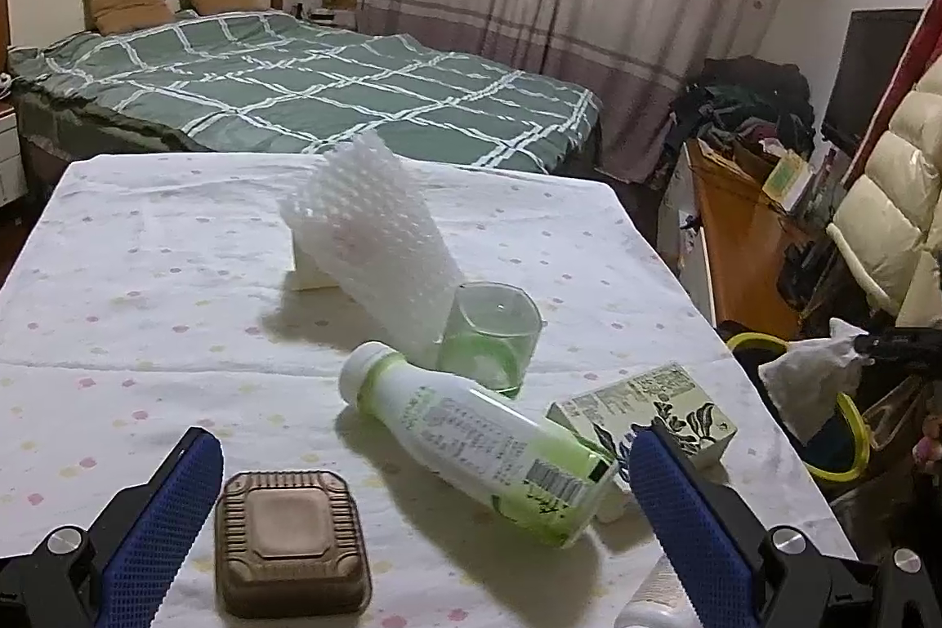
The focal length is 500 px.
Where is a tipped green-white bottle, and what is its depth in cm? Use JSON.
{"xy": [474, 442], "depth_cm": 22.3}
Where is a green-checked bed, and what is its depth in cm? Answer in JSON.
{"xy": [310, 86], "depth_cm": 148.1}
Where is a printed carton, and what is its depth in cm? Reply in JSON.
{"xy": [662, 409], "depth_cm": 28.3}
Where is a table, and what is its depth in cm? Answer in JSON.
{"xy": [98, 282], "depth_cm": 33.0}
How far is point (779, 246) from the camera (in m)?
1.165
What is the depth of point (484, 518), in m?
0.243
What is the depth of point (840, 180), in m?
1.336
